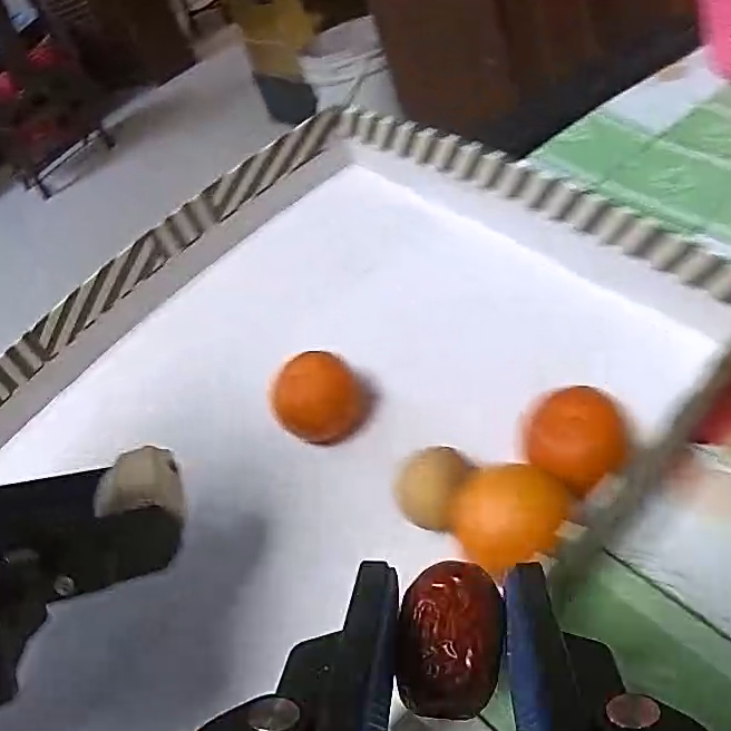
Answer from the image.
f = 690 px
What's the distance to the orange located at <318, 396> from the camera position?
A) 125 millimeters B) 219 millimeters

B

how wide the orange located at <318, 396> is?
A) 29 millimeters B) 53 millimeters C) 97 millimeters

A

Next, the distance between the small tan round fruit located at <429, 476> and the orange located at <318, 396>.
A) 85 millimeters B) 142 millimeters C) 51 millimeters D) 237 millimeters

C

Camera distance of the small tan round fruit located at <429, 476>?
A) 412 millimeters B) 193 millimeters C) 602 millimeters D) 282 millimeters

B

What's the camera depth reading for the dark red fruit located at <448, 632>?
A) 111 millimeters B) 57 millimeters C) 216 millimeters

A

